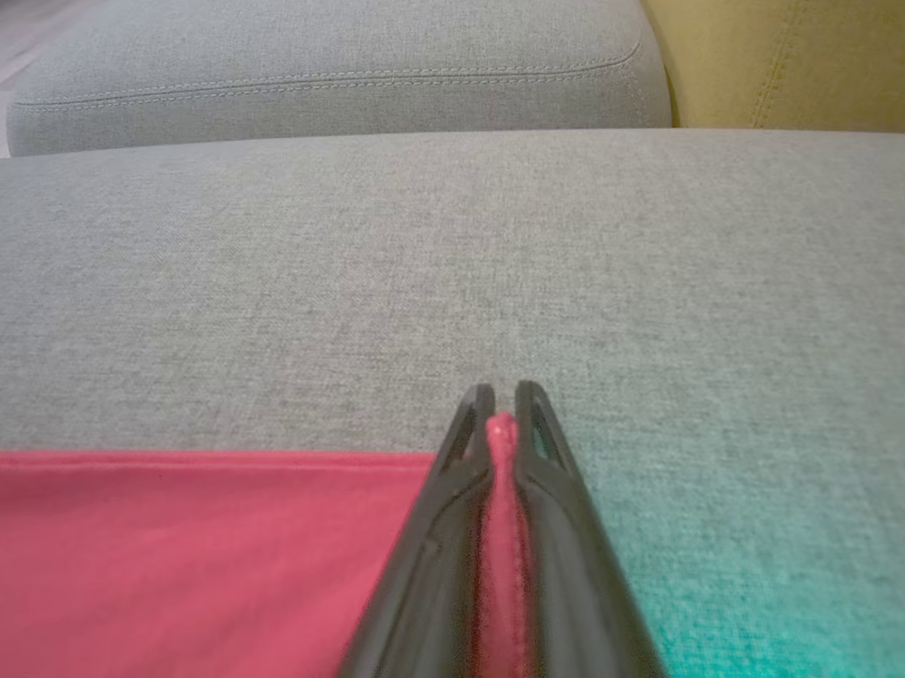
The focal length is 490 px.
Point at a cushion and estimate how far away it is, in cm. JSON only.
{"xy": [240, 50], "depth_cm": 35.5}
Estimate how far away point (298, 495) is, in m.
0.09
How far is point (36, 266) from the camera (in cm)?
15.0
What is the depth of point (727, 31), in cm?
31.9
